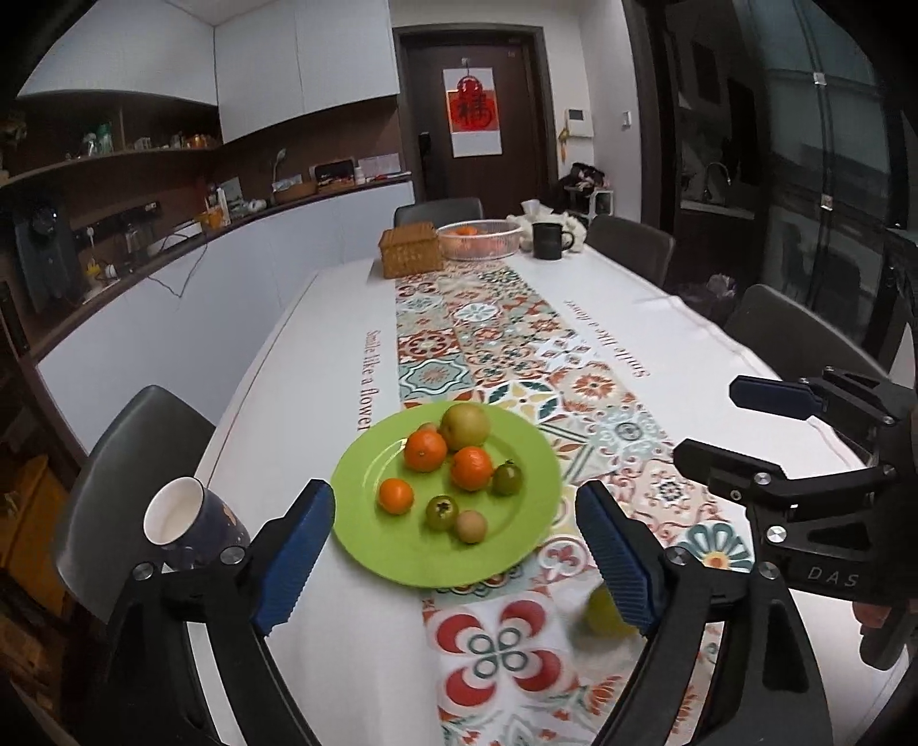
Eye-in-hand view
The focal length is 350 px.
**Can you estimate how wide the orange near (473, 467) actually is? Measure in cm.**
3.5 centimetres

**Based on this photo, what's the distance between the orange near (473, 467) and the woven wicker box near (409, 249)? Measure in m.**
0.696 metres

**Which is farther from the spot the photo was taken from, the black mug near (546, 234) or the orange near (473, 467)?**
The black mug

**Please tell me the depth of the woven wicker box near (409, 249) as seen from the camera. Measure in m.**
0.839 metres

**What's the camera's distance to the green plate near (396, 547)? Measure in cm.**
27.0 centimetres

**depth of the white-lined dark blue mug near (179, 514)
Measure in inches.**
9.3 inches

